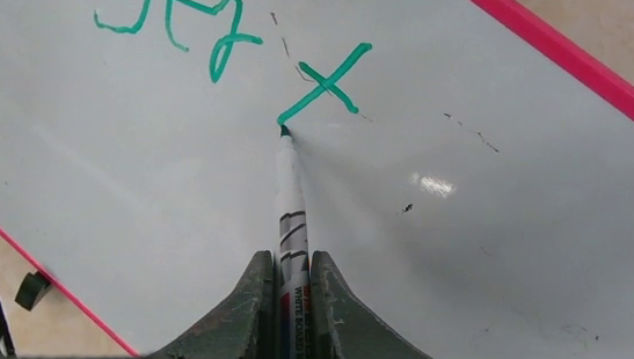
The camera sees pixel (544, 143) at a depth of 5.6 in.
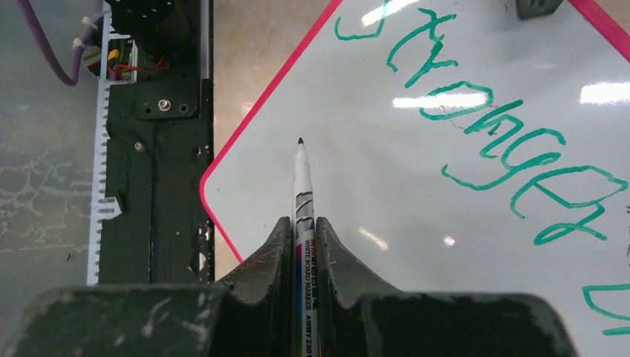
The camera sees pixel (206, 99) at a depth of 14.6 in.
